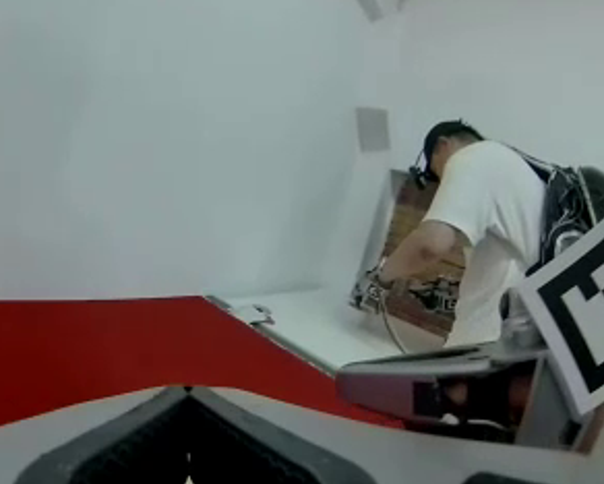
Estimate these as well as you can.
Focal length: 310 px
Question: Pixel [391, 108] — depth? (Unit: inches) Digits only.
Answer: 61.4

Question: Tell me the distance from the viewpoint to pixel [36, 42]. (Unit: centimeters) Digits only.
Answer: 36.4

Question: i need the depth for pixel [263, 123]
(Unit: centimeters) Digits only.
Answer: 96.9

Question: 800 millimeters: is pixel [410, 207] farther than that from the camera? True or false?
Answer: true

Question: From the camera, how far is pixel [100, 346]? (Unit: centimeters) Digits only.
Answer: 46.6

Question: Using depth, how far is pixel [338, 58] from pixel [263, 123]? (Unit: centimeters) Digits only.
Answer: 57.3

